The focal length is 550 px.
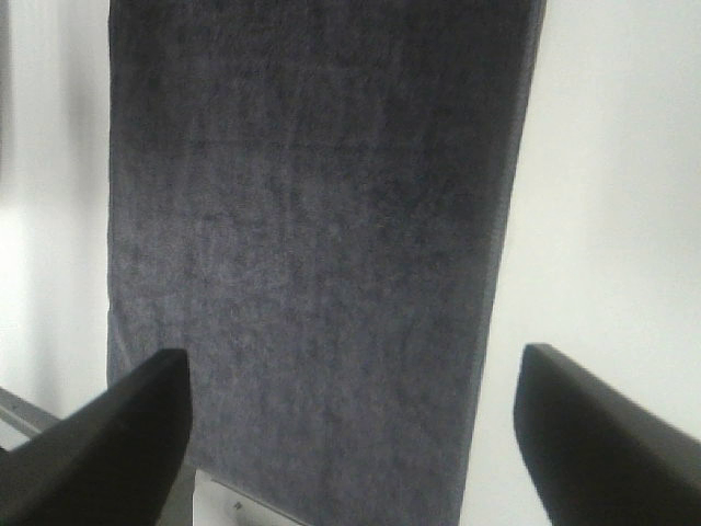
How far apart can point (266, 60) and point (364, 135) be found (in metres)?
0.083

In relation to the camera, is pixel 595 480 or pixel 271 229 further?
pixel 271 229

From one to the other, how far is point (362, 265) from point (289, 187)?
0.224 ft

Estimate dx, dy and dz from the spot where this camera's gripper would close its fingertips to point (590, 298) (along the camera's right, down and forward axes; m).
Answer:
(0.118, -0.004, 0.151)

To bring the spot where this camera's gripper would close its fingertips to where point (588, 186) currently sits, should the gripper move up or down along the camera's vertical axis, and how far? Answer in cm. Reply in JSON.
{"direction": "up", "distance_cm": 5.9}

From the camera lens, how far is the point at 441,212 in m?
0.299

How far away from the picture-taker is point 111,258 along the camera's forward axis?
433mm

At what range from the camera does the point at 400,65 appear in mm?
303

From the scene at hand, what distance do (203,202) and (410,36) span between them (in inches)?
7.02

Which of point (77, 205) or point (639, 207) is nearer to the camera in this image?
point (639, 207)

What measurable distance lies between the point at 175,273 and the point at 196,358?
6.5 cm

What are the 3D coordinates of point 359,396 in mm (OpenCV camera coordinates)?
(6, 95, 344)

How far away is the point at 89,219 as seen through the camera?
0.439m

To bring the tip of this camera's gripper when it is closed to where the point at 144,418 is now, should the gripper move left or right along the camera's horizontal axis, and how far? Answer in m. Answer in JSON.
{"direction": "left", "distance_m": 0.036}

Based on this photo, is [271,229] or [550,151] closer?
[550,151]

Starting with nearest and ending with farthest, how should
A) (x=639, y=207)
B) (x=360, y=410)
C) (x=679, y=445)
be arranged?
1. (x=679, y=445)
2. (x=639, y=207)
3. (x=360, y=410)

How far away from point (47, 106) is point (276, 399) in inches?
11.69

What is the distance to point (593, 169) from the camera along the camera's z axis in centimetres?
26.3

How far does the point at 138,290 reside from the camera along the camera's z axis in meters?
0.424

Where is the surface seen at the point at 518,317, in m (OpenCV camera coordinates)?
(0.088, 0.039, 0.289)

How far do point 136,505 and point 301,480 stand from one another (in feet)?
1.004

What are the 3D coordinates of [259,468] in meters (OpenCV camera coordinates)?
(-0.066, 0.160, 0.394)

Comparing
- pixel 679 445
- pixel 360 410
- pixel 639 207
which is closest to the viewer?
pixel 679 445

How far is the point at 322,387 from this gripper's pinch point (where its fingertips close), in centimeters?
24.5

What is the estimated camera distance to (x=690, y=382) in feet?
0.844

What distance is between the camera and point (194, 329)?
15.85 inches

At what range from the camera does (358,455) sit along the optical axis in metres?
0.352
